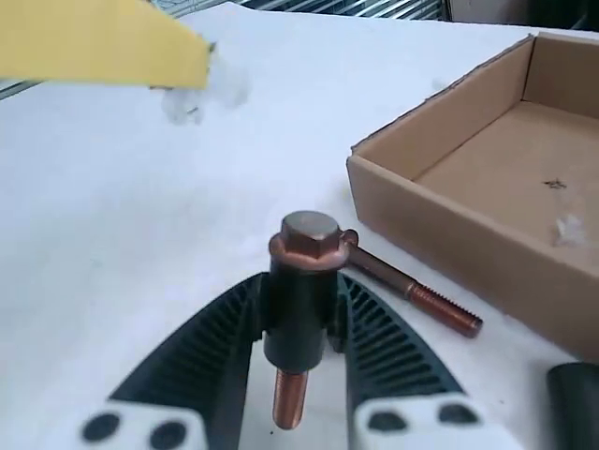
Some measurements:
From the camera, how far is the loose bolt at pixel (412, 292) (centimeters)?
Roughly 16.8 centimeters.
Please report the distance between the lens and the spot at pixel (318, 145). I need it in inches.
Roughly 11.1 inches.
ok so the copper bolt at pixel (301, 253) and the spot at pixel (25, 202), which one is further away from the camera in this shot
The spot at pixel (25, 202).
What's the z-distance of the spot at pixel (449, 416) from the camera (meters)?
Roughly 0.077 meters.
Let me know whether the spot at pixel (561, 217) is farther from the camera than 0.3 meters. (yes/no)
No.
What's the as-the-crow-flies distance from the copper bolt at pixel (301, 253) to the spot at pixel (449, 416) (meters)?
Roughly 0.052 meters.
